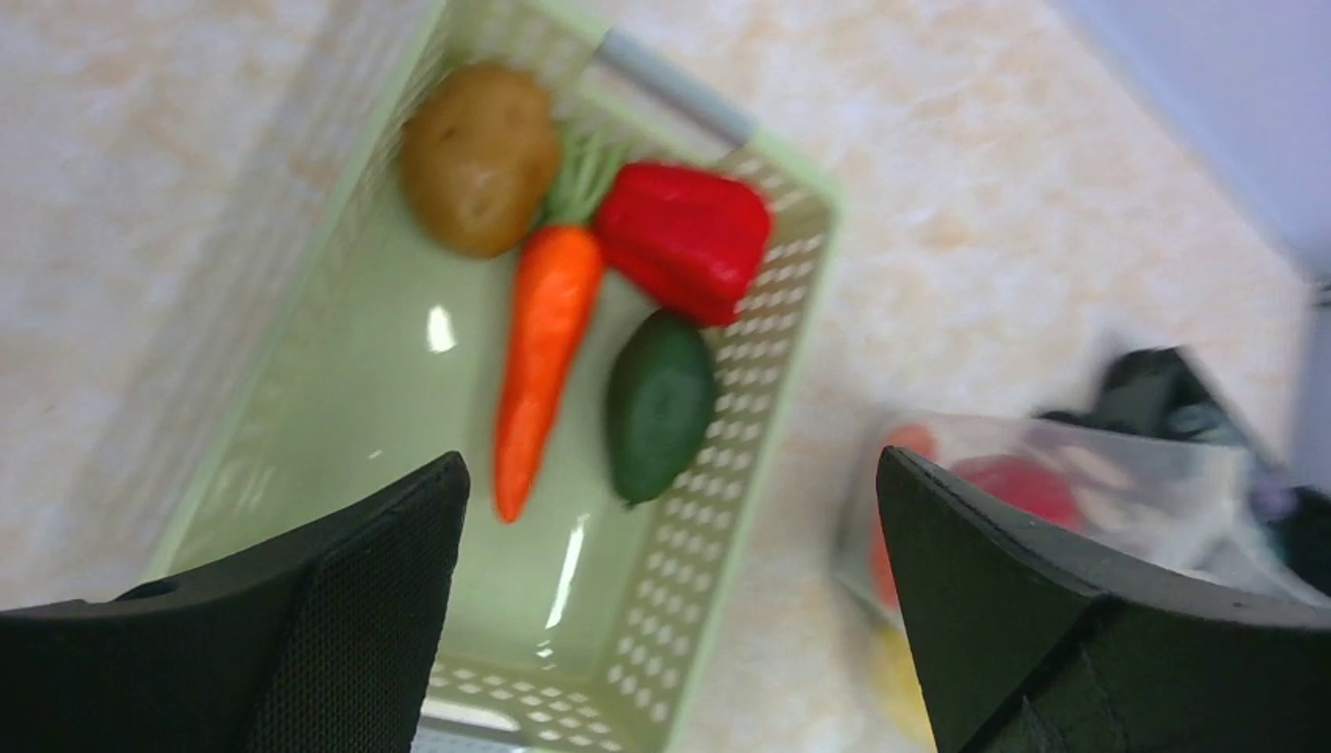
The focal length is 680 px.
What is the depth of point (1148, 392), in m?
0.53
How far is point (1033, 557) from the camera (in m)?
0.09
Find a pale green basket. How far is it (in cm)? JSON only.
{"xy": [589, 587], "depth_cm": 36.0}
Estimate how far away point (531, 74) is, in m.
0.31
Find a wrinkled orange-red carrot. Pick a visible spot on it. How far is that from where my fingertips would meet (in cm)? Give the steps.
Where the fingertips would meet: at (676, 465), depth ~ 14.9 cm
Wrinkled orange-red carrot: at (561, 267), depth ~ 32.0 cm
Ahead = object depth - fingertip depth = 32.0 - 14.9 = 17.1 cm
Right of the fingertips ~ -5.4 cm
Down from the fingertips ~ -7.1 cm
Distance = sqrt(ahead**2 + right**2 + down**2) = sqrt(17.1**2 + (-5.4)**2 + (-7.1)**2) = 19.3 cm
